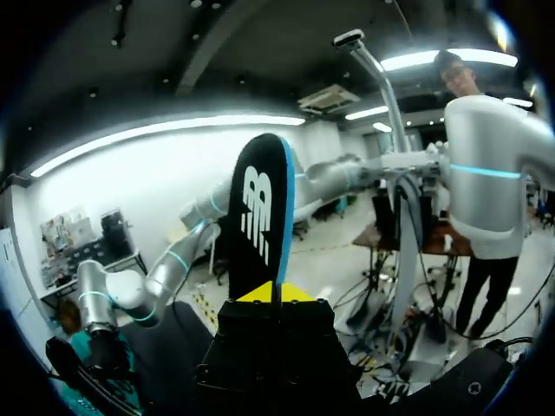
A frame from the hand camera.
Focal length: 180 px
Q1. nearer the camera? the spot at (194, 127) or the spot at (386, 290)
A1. The spot at (386, 290)

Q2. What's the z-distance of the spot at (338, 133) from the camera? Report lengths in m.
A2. About 4.87 meters

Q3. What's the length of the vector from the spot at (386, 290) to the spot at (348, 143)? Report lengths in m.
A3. About 5.21 meters

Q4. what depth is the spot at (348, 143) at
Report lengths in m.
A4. About 5.44 meters

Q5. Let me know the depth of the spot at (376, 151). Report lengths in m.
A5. About 5.45 meters

